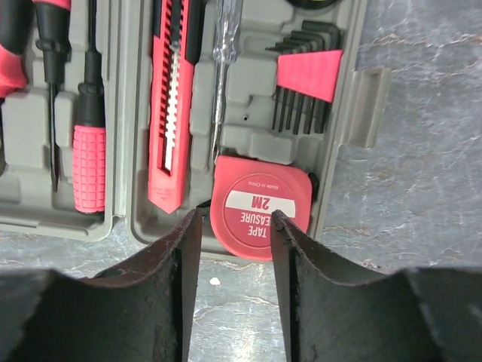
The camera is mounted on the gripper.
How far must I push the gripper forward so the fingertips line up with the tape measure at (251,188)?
Around 0.025 m to go.

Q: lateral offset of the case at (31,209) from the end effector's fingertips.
Roughly 0.137 m left for the case.

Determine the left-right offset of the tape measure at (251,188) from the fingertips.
Roughly 0.010 m right for the tape measure at (251,188).

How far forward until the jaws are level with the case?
Still 0.030 m.

